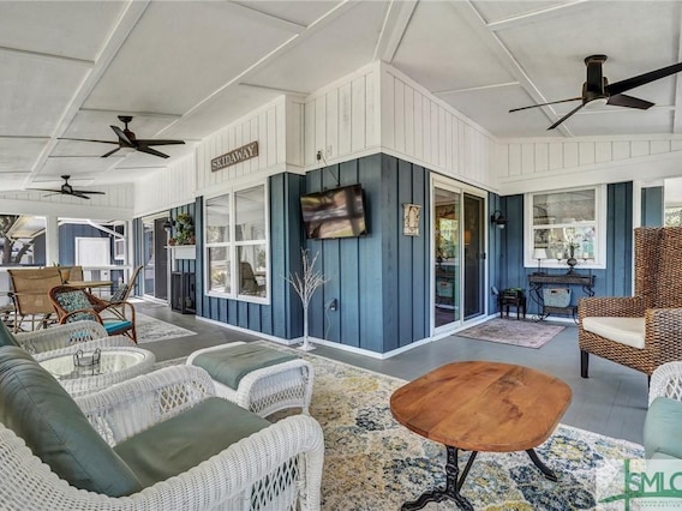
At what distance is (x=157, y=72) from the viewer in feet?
11.9

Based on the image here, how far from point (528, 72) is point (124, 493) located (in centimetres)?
464

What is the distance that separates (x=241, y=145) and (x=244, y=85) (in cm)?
126

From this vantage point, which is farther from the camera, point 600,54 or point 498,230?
point 498,230

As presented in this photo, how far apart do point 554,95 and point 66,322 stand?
19.7 feet

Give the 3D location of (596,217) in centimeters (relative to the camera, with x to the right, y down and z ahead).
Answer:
(417, -62, 594)

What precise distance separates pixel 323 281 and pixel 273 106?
2483 mm

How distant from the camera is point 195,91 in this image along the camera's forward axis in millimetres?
4240

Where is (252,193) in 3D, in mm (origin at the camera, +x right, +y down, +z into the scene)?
(-1328, -927, 5349)

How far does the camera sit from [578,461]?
2.04m

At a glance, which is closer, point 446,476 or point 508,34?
point 446,476

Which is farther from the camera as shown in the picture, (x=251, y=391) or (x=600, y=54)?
(x=600, y=54)

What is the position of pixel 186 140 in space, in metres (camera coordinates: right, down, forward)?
(-2.70, -2.00, 6.22)

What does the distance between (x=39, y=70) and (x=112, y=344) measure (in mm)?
2632

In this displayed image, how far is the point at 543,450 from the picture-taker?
2.14 meters

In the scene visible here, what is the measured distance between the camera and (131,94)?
4017 millimetres

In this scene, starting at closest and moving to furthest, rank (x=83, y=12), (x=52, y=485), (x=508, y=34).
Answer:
(x=52, y=485), (x=83, y=12), (x=508, y=34)

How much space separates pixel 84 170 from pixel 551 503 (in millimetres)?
8824

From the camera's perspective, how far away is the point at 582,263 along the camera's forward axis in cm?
608

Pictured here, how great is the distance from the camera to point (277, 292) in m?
4.93

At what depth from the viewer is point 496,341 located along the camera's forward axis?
4822 millimetres

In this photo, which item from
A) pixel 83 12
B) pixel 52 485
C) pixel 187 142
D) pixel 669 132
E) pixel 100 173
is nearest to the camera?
pixel 52 485

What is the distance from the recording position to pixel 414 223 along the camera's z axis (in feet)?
14.8
